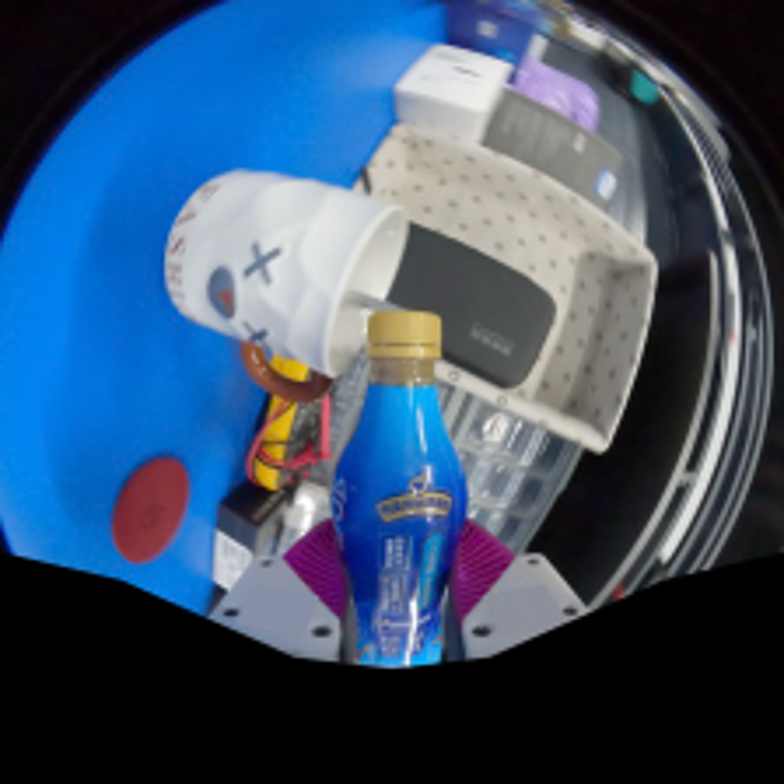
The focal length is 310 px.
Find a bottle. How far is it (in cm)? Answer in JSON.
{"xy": [397, 488], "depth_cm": 9.6}
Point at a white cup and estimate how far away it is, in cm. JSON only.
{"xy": [274, 264], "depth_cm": 9.0}
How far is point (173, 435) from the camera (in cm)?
15.8
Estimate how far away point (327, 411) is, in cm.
31.7
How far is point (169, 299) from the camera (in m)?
0.117
